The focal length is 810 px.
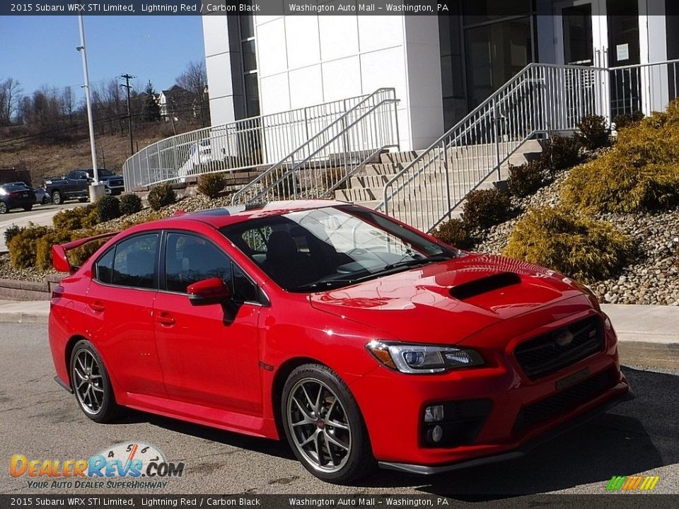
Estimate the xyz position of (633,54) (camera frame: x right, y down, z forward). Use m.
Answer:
(5.98, -4.08, 16.38)

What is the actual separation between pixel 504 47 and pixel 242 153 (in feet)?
23.6

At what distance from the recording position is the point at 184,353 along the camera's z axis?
5.56 meters

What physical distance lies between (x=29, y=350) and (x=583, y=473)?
8.07 m

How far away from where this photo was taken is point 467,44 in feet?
64.3

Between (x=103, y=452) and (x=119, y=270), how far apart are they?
4.79 ft

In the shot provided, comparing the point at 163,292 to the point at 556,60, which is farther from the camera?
the point at 556,60

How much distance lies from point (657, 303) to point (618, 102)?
27.2 feet

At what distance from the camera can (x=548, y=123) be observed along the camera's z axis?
1430 cm

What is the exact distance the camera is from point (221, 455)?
5.59 metres

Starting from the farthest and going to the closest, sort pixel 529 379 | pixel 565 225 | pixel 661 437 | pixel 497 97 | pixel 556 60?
pixel 556 60 > pixel 497 97 > pixel 565 225 > pixel 661 437 > pixel 529 379

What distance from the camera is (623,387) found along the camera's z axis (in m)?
4.95

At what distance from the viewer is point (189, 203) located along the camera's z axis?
68.2 ft

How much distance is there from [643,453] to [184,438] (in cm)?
326

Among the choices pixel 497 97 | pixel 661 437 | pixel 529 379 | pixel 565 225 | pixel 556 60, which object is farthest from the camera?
pixel 556 60

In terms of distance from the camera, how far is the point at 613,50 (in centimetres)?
1655

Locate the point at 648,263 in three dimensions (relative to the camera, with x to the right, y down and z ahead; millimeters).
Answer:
(3649, 104, 9516)

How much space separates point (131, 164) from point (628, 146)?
17.8 meters

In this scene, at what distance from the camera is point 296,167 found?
52.6 feet

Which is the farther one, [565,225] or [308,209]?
[565,225]

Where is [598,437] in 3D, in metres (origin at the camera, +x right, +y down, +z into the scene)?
(1.66, 1.18, 5.18)

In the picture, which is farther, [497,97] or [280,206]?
[497,97]

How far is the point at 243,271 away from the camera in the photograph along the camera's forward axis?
5355 millimetres
